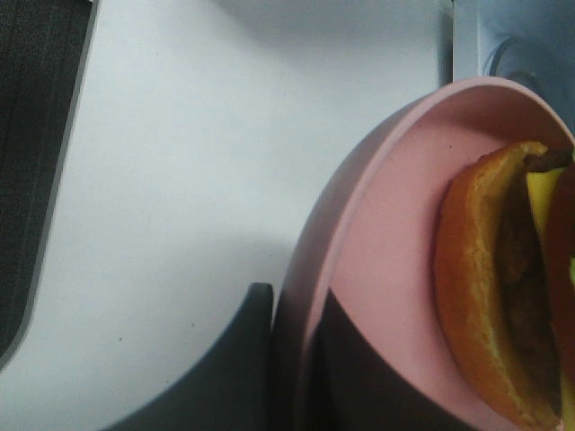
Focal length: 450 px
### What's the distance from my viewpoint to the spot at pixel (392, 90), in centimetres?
About 43.7 cm from the camera.

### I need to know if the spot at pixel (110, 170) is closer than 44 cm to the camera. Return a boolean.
true

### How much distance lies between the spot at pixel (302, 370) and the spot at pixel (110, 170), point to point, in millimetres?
I'd say 195 mm.

